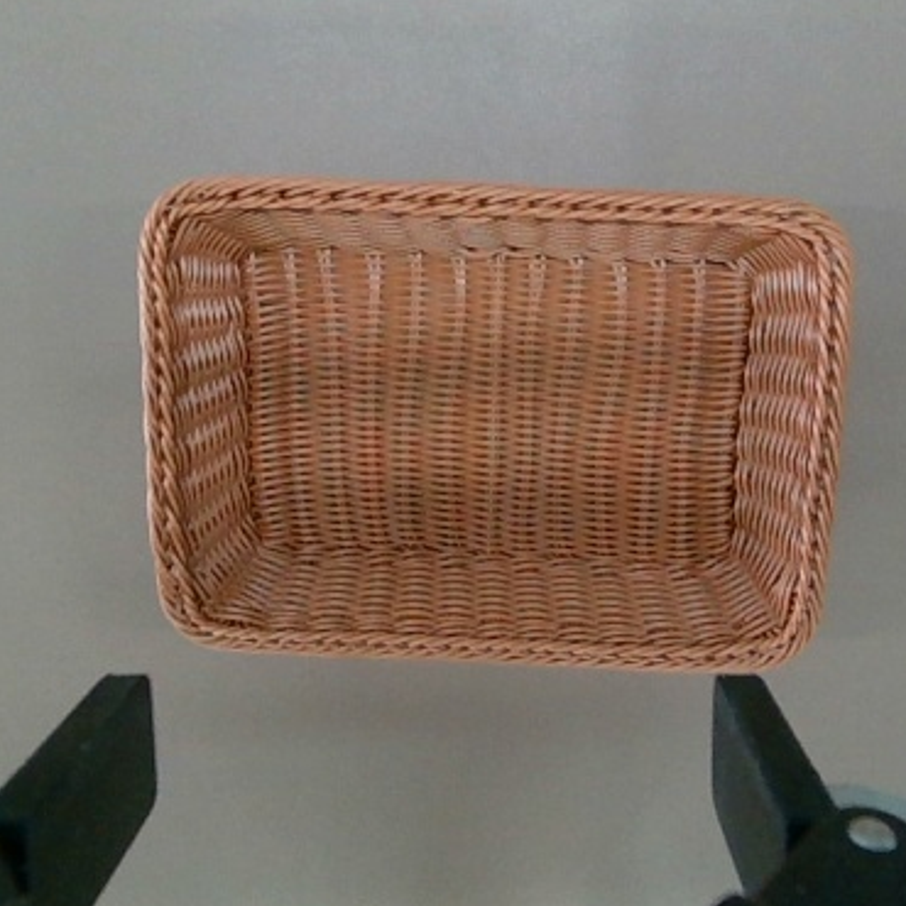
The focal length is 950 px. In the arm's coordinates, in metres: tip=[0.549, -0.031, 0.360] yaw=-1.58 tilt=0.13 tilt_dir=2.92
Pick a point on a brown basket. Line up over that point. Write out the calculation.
Brown basket: pixel (490, 199)
Where the gripper would land: (493, 310)
Offset right in the picture ≈ 0.001 m
Offset up in the picture ≈ 0.063 m
Picture right, in the arm's axes = (cos(yaw), sin(yaw)) = (cos(-1.58), sin(-1.58)) = (-0.009, -1.000)
Picture up, in the arm's axes = (-sin(yaw), cos(yaw)) = (1.000, -0.009)
Move = offset right · picture right + offset up · picture up = 0.001 · (-0.009, -1.000) + 0.063 · (1.000, -0.009) = (0.063, -0.002) m
New position = tip + move = (0.549, -0.031) + (0.063, -0.002) = (0.612, -0.033) m
Distance to move = √(0.063² + (-0.002)²) = 0.063 m
Lined up already (within 0.02 m)? 0.063 ≥ 0.02, so no
